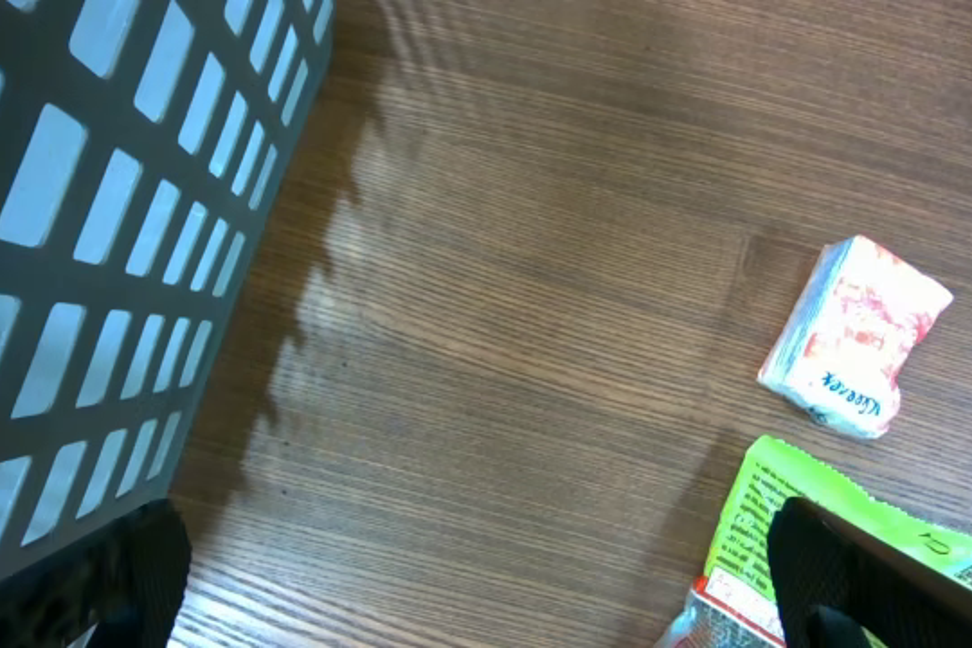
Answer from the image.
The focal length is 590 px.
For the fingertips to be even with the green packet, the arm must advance 127mm.
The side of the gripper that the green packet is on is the right.
